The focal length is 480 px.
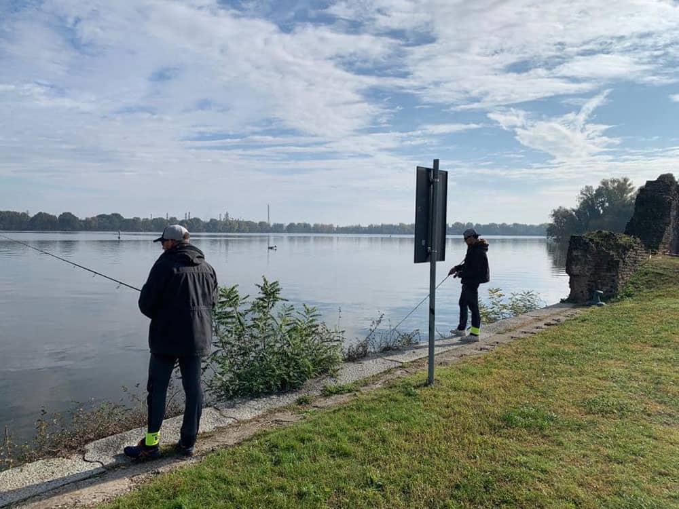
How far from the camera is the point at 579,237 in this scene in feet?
45.1

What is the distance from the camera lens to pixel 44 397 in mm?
8469

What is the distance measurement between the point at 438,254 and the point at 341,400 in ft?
6.87

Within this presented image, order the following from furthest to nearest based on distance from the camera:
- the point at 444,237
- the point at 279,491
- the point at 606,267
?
the point at 606,267
the point at 444,237
the point at 279,491

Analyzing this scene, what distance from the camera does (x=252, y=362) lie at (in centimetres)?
635

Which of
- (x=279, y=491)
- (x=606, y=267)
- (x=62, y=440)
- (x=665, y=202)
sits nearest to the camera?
(x=279, y=491)

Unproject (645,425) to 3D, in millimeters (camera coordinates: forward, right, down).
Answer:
(4477, 2829, 1579)

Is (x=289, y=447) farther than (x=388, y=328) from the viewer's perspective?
No

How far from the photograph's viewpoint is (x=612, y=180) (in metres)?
69.2

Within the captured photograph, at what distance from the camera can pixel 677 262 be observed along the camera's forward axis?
15922 mm

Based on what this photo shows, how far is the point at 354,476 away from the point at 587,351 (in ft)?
17.1

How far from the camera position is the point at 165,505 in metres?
3.20

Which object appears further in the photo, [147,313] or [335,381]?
[335,381]

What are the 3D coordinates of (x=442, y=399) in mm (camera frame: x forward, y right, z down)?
(5145, 1093, 1541)

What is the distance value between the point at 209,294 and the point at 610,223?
69120 mm

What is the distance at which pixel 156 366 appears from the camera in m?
4.15

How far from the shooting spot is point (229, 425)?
16.0 ft

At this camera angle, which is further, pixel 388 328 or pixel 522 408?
pixel 388 328

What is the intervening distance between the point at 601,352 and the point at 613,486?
14.2ft

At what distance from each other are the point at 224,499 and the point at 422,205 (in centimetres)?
377

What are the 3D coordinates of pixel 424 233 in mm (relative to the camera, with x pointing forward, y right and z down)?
(5797, 1012, -248)

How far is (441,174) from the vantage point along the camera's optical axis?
5.95 m

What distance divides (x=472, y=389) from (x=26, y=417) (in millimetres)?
6753
